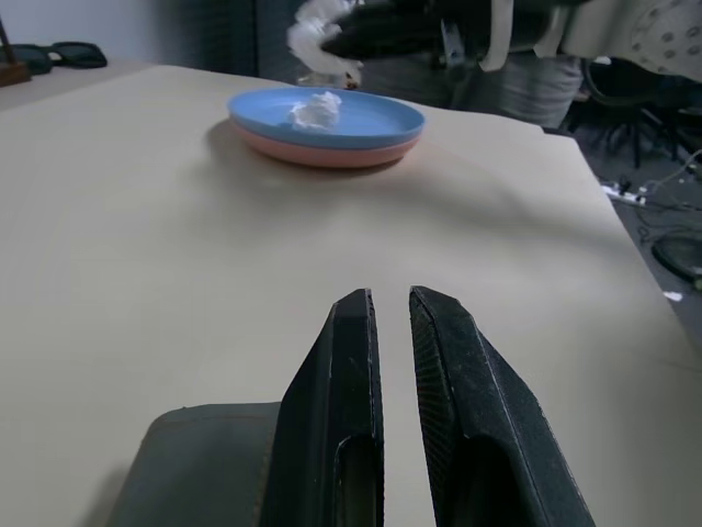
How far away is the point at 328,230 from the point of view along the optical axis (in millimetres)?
293

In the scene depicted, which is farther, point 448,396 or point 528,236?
point 528,236

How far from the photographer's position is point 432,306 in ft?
0.268

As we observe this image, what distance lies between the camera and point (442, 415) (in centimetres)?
6.4

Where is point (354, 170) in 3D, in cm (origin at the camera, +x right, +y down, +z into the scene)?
(-0.1, -8.0, 37.4)

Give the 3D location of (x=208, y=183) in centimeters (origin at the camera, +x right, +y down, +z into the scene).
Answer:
(-11.5, -6.2, 33.6)

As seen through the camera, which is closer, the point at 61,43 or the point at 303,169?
the point at 303,169

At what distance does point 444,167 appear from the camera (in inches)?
15.60

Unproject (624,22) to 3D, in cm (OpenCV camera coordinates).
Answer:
(16.7, -15.0, 26.7)

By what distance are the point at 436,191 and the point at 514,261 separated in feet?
0.325

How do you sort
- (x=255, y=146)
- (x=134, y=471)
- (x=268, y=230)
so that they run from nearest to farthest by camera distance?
(x=134, y=471) → (x=268, y=230) → (x=255, y=146)

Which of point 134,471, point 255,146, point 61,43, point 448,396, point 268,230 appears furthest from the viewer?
point 61,43

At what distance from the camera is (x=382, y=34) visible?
276 mm

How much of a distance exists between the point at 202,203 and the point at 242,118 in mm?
107

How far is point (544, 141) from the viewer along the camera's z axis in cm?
49.2

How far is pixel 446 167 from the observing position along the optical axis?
1.302 ft

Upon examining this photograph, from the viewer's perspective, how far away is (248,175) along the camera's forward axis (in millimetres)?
353

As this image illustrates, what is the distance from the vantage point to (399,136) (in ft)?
1.237

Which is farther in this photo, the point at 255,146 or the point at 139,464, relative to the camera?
the point at 255,146

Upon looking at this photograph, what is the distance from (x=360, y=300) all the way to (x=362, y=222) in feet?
0.718

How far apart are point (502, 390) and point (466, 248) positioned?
0.763ft

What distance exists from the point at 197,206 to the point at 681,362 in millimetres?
308

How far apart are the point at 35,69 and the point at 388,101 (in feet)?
1.628
